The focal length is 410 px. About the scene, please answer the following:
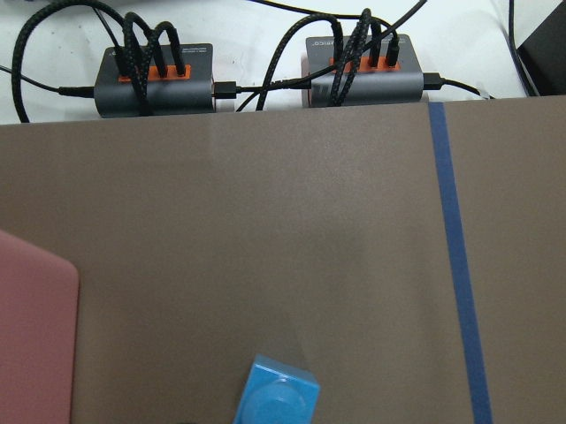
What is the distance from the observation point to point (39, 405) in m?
0.169

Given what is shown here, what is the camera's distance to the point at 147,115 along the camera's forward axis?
11.03 inches

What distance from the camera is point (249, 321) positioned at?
222mm

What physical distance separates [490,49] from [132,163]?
0.346m

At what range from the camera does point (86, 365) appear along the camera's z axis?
213 millimetres

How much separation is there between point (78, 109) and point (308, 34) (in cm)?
22.0

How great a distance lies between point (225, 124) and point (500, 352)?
0.203 m

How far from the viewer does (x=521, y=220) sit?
0.790 feet

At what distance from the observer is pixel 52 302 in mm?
185

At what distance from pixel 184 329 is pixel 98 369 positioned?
48 mm

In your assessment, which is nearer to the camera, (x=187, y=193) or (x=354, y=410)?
(x=354, y=410)

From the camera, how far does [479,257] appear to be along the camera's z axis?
0.770ft

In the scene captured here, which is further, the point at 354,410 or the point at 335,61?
the point at 335,61

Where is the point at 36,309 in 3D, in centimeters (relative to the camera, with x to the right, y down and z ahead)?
(-10.3, 4.1, 17.0)

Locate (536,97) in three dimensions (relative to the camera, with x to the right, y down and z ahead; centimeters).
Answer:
(16.1, -7.2, 26.1)

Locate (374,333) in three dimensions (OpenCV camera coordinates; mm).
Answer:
(49, 67, 223)

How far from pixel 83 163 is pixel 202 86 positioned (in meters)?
0.130

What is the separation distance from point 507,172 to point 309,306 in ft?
0.474

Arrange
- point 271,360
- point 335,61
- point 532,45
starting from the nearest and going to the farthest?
point 271,360 < point 335,61 < point 532,45

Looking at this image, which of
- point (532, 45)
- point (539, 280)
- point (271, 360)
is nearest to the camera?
point (271, 360)

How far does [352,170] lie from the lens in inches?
9.62

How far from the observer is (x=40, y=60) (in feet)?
1.219
